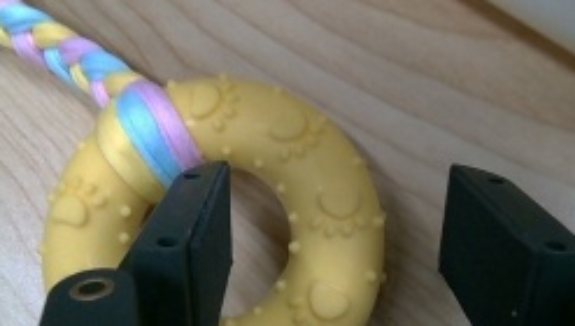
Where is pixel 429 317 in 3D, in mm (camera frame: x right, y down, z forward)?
(31, 33, 107)

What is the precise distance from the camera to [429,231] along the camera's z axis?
0.113m

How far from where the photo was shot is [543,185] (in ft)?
0.372

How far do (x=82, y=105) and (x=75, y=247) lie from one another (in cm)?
5.5

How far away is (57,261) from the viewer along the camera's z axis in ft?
0.283

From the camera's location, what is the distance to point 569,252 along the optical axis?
0.066 meters

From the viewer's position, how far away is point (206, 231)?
2.83 inches

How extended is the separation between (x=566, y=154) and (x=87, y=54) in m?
0.114

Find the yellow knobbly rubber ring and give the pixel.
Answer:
[271, 257]

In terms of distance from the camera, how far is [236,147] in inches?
3.90

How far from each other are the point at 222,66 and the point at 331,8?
32 millimetres

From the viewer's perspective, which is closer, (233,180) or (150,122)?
(150,122)

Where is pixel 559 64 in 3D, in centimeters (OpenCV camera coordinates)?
(6.6, -2.4, 12.2)

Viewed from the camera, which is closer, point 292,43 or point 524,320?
point 524,320

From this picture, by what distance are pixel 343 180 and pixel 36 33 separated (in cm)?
8.4

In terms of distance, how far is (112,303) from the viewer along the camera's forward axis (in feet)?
0.199

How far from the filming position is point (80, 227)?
87 mm

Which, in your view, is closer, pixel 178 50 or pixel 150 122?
pixel 150 122
